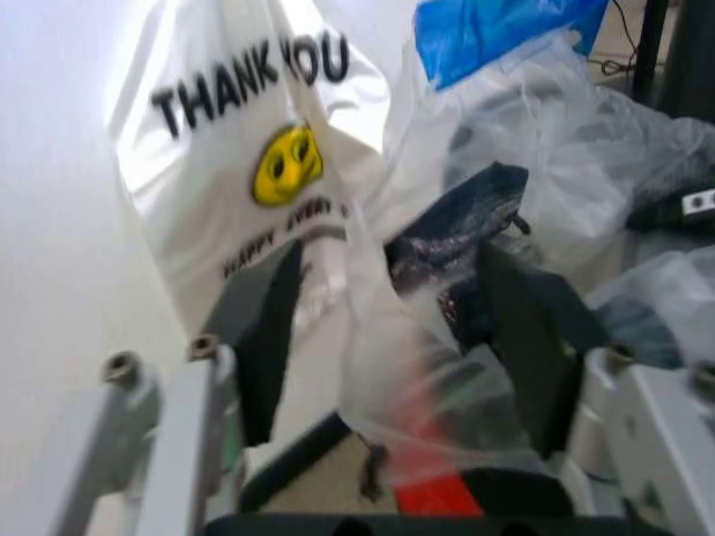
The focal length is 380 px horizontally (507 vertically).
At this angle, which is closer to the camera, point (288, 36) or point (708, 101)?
point (288, 36)

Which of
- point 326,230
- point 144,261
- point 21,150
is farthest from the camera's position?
point 326,230

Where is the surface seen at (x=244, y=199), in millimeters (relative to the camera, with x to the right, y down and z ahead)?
(-121, -55, 403)

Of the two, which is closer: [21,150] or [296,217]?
[21,150]

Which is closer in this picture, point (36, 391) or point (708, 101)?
point (36, 391)

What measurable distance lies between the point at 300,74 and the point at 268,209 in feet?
0.389

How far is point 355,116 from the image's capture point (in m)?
0.372

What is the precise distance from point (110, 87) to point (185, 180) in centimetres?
8.4

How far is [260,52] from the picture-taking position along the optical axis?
38.9cm

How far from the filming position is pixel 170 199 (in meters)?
0.355

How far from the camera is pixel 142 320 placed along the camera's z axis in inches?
15.79

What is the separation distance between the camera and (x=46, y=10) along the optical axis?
29.6 cm

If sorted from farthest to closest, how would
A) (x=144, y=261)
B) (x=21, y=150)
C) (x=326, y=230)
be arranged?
(x=326, y=230)
(x=144, y=261)
(x=21, y=150)

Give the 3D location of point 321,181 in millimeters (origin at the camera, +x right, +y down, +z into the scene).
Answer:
(-44, -79, 463)

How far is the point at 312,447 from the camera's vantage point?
23.23 inches

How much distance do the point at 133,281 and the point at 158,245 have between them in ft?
0.179

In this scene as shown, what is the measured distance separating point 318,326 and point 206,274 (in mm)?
180

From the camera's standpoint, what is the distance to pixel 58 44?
305 millimetres

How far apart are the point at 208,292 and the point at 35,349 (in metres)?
0.159

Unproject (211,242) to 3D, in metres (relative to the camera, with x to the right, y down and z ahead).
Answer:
(-0.152, -0.020, 0.393)

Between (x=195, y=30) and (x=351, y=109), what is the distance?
15.1 centimetres

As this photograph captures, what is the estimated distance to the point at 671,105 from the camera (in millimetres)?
624

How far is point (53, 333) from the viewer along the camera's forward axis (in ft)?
1.182
